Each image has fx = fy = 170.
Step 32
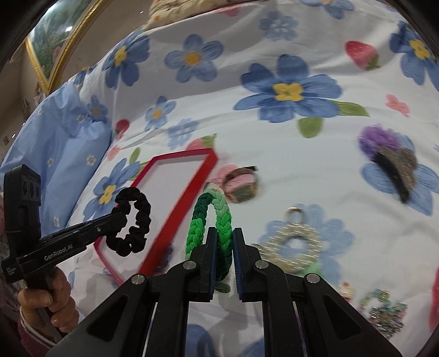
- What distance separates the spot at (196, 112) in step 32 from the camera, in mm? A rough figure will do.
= 458
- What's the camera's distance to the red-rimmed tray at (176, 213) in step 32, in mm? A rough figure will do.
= 248
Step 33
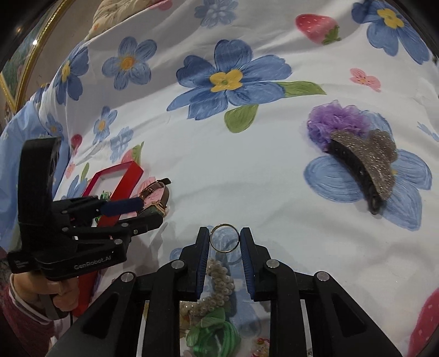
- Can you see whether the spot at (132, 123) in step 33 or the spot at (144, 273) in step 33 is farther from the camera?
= spot at (132, 123) in step 33
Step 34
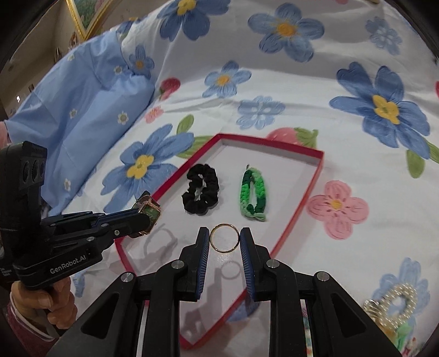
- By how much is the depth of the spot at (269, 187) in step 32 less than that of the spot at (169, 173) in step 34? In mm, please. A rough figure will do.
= 83
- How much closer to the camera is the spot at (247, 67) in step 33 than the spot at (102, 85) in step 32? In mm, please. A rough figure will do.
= 170
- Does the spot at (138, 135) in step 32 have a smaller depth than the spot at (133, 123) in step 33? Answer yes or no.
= no
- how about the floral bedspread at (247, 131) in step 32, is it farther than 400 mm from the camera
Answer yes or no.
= no
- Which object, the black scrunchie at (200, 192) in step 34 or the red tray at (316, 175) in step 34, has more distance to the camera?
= black scrunchie
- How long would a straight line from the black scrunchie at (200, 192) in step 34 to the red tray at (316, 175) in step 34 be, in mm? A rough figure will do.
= 168
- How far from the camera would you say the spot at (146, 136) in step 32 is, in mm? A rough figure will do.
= 519
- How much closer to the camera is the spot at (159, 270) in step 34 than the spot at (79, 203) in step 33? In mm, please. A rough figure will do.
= 74
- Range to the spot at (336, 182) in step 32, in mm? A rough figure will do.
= 190
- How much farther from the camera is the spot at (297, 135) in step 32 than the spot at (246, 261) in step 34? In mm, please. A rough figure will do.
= 179
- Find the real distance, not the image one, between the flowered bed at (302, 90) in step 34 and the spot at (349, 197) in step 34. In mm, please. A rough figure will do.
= 273
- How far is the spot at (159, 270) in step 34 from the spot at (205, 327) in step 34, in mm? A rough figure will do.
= 125
